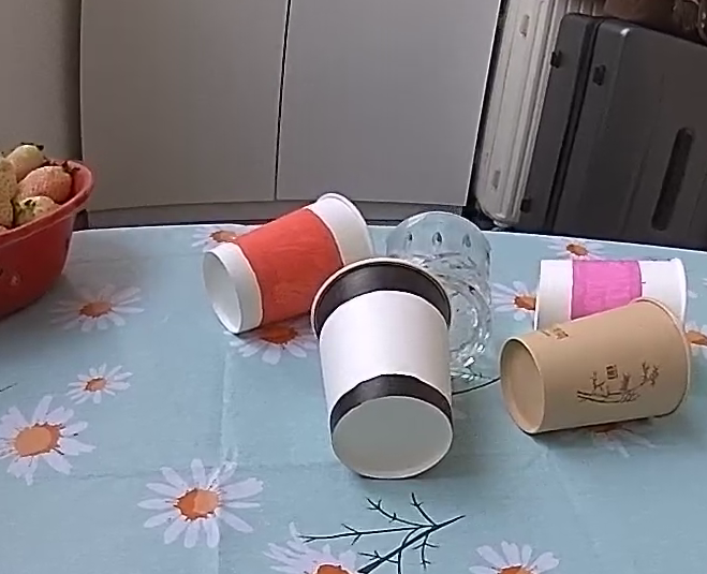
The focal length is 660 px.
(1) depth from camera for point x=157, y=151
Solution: 1.64 m
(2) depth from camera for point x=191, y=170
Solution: 1.67 m
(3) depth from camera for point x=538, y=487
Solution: 0.30 m
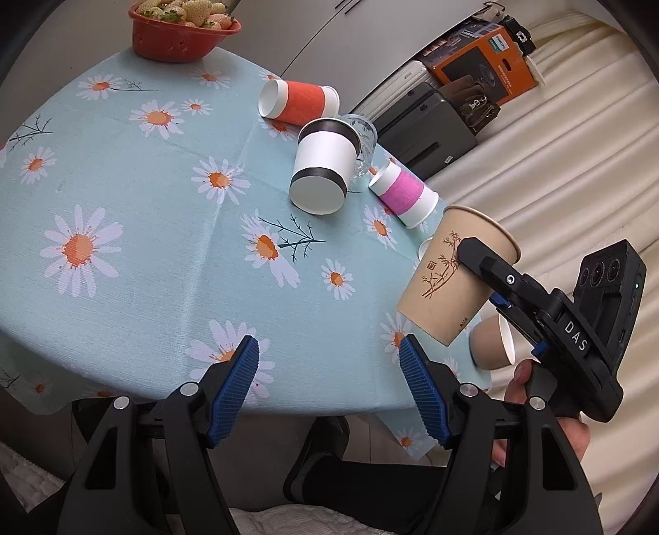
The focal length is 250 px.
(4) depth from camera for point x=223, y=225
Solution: 0.19 m
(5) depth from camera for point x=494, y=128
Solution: 1.01 m
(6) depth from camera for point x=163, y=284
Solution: 0.14 m
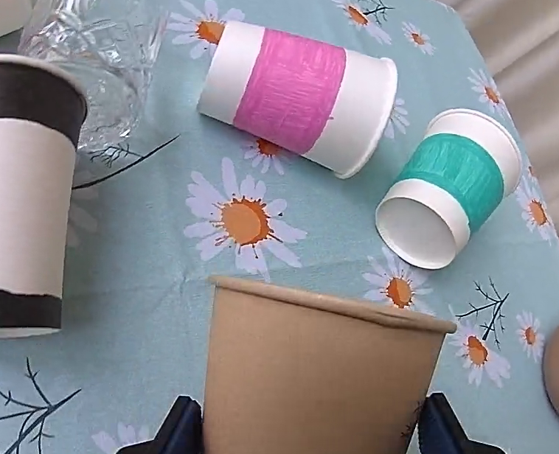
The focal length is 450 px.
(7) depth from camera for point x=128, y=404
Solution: 0.18 m
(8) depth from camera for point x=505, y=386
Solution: 0.29 m
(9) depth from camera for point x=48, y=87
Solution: 0.14 m
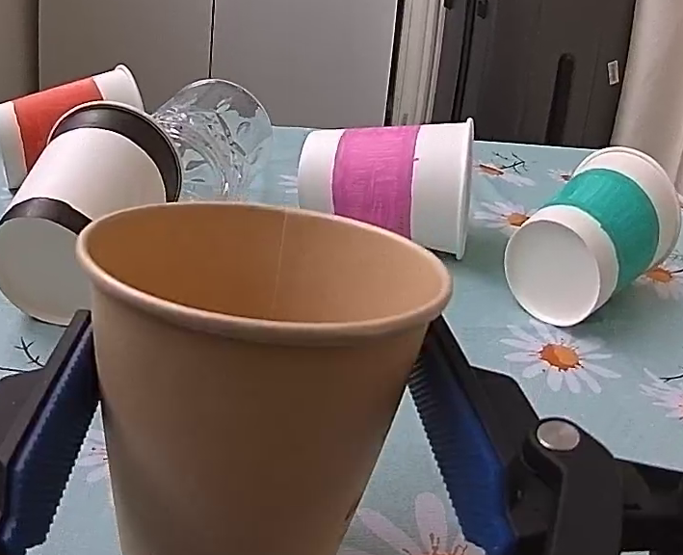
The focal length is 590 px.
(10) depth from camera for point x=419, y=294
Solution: 0.12 m
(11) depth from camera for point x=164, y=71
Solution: 1.52 m
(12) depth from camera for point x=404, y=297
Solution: 0.12 m
